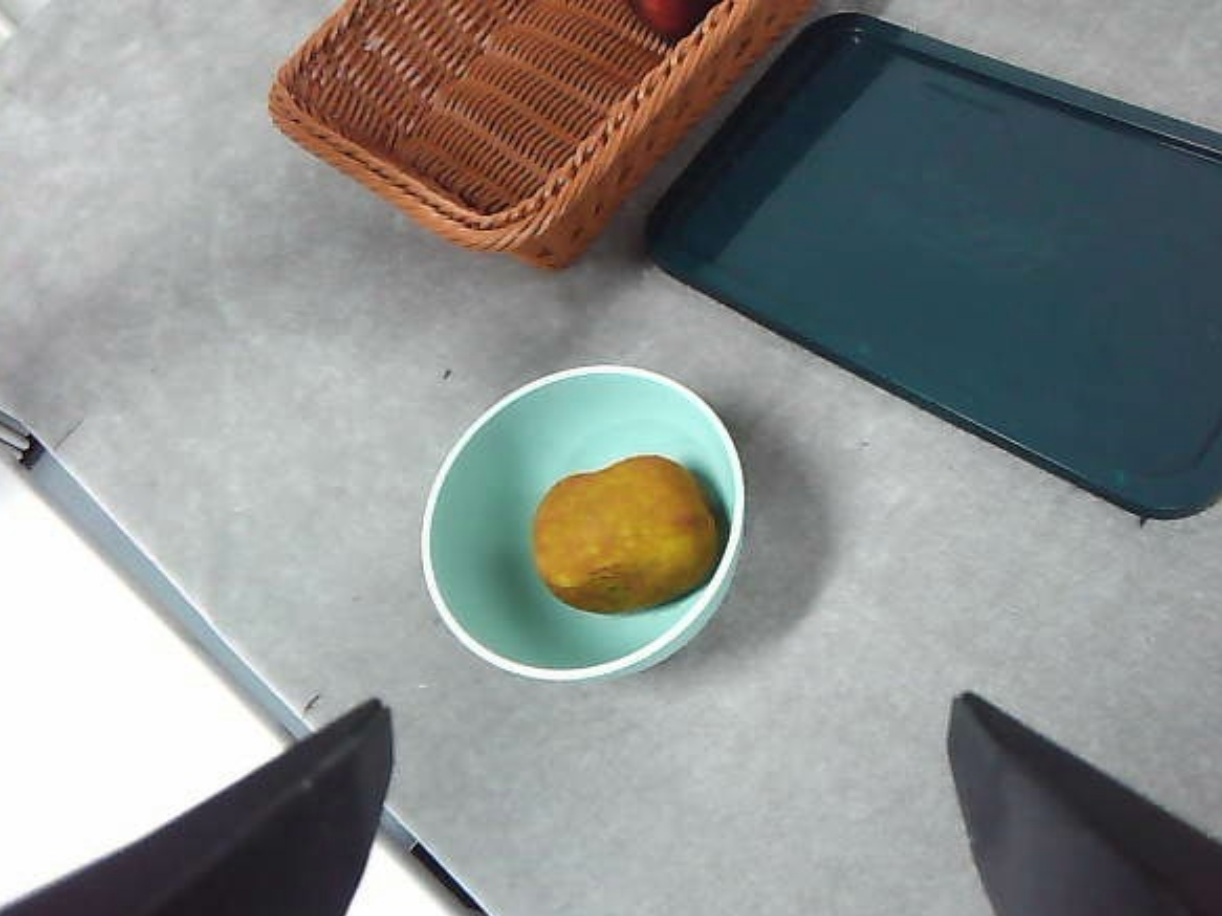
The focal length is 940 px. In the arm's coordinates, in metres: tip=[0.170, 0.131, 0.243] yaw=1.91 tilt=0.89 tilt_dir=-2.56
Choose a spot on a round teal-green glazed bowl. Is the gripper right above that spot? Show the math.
Round teal-green glazed bowl: pixel (489, 608)
Where the gripper would land: (857, 897)
Offset right in the picture ≈ -0.125 m
Offset up in the picture ≈ 0.098 m
Picture right, in the arm's axes = (cos(yaw), sin(yaw)) = (cos(1.91), sin(1.91)) = (-0.333, 0.943)
Picture up, in the arm's axes = (-sin(yaw), cos(yaw)) = (-0.943, -0.333)
Move = offset right · picture right + offset up · picture up = -0.125 · (-0.333, 0.943) + 0.098 · (-0.943, -0.333) = (-0.051, -0.151) m
Target = tip + move = (0.170, 0.131) + (-0.051, -0.151) = (0.119, -0.020) m
Length of the move = √((-0.051)² + (-0.151)²) = 0.159 m
Lined up (within 0.02 m)? 0.159 ≥ 0.02, so no
